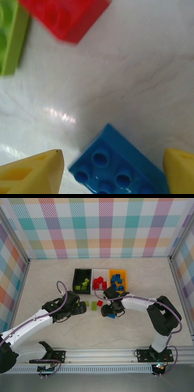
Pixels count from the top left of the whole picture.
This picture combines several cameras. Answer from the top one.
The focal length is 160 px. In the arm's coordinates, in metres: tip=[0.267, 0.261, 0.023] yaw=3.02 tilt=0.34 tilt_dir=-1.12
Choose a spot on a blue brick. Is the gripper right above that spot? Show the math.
Blue brick: pixel (118, 163)
Where the gripper would land: (113, 157)
Gap right in the picture ≈ 0.005 m
Gap up in the picture ≈ 0.001 m
Picture right, in the arm's axes = (cos(yaw), sin(yaw)) = (cos(3.02), sin(3.02)) = (-0.993, 0.121)
Picture up, in the arm's axes = (-sin(yaw), cos(yaw)) = (-0.121, -0.993)
Move = gap right × picture right + gap up × picture up = 0.005 × (-0.993, 0.121) + 0.001 × (-0.121, -0.993) = (-0.005, 0.000) m
New position = tip + move = (0.267, 0.261) + (-0.005, 0.000) = (0.262, 0.261) m
Distance to move = √((-0.005)² + 0.000²) = 0.005 m
Lined up (within 0.02 m)? 0.005 < 0.02, so yes
